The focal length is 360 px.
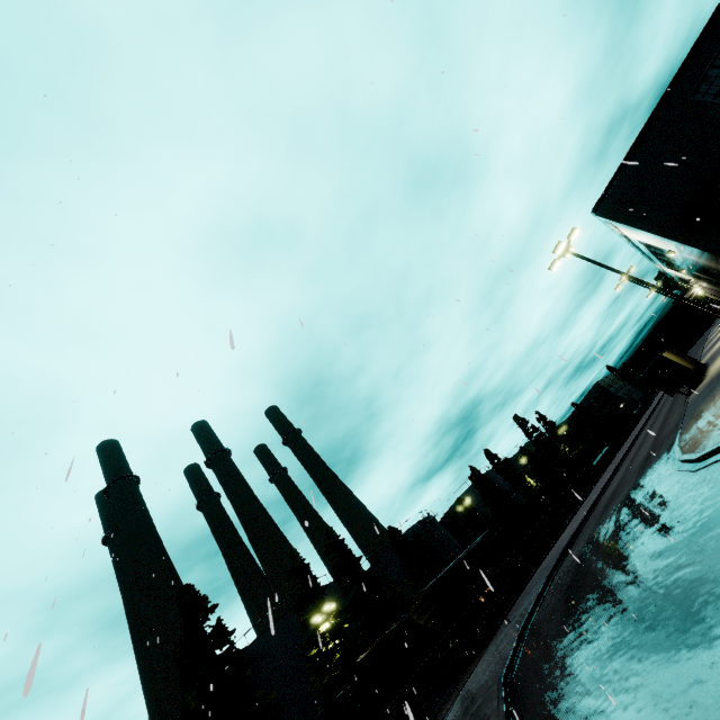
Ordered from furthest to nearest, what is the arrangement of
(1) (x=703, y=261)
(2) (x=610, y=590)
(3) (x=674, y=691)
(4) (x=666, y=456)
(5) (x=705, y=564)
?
1. (4) (x=666, y=456)
2. (1) (x=703, y=261)
3. (2) (x=610, y=590)
4. (5) (x=705, y=564)
5. (3) (x=674, y=691)

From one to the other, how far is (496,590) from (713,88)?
3254 cm

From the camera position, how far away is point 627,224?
44.7 ft

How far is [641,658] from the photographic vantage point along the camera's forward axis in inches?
283

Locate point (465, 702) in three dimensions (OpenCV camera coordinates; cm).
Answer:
(491, 1600, 1681)

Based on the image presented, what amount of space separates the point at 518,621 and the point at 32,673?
25647 millimetres

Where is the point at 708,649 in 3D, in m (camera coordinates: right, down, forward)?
(5.53, 4.60, 5.72)

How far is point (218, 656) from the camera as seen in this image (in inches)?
1139

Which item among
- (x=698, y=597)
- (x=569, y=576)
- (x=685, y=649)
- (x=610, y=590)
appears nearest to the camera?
(x=685, y=649)

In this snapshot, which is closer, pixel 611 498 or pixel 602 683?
pixel 602 683

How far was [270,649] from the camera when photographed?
1340 inches

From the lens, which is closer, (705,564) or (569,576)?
(705,564)

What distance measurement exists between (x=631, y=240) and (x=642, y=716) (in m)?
21.4

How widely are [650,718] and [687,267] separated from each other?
83.1 feet

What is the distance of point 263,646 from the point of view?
34250mm

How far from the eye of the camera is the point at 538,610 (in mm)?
19734

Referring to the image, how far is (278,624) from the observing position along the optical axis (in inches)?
1393

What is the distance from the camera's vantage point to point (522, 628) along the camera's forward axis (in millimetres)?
18609

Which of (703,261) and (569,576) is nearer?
(703,261)

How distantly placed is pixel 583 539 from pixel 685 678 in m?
22.3

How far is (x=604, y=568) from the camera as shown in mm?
14641

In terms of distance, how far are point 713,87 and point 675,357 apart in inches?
1185

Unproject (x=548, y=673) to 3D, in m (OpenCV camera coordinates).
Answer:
(5.86, 9.74, 11.19)
